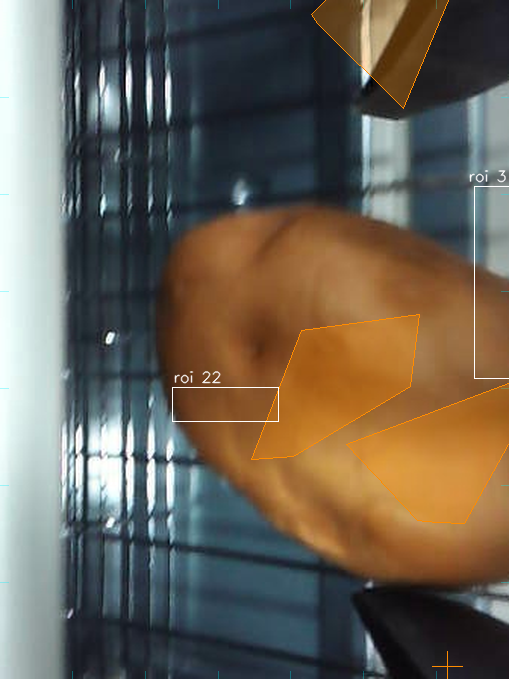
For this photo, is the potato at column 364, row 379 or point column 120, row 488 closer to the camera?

The potato at column 364, row 379.

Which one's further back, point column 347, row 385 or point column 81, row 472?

Point column 81, row 472.

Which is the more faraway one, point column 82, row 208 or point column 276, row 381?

Point column 82, row 208.

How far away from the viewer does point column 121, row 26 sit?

Approximately 247 mm.

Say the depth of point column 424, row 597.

Approximately 120 mm.

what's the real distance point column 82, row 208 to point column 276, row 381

Approximately 175 mm.

